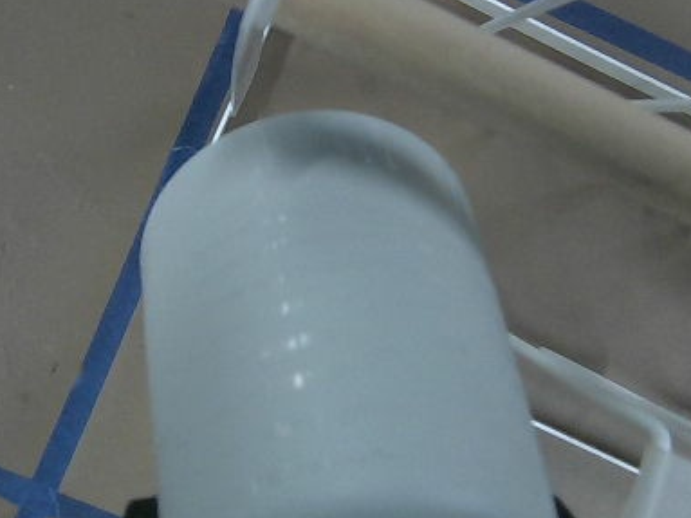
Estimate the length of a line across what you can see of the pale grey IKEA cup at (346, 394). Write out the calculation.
Real span ≈ 6.1 cm
Edge pixels: (152, 410), (521, 380)
Apparent span = √((521 − 152)² + (410 − 380)²) = 370 px
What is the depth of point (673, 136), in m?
0.130
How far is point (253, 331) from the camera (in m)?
0.130
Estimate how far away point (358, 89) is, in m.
0.303
